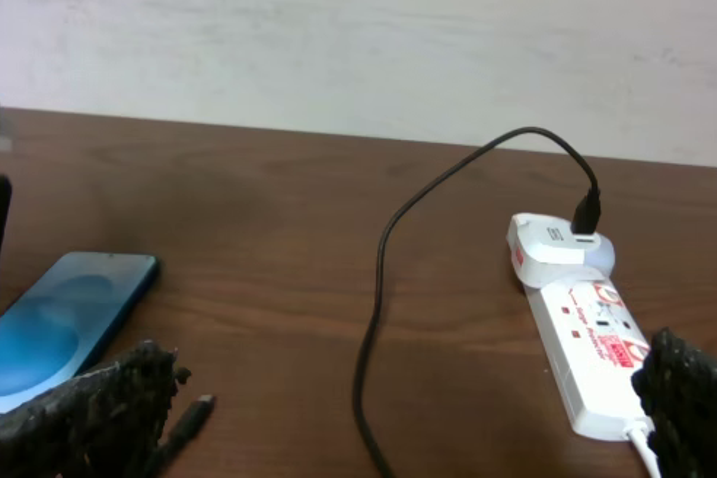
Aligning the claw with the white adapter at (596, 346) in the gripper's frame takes 124 mm to the right and 127 mm down.
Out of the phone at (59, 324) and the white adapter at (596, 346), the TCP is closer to the white adapter.
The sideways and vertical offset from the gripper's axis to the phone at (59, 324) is 214 mm to the left and 115 mm down.
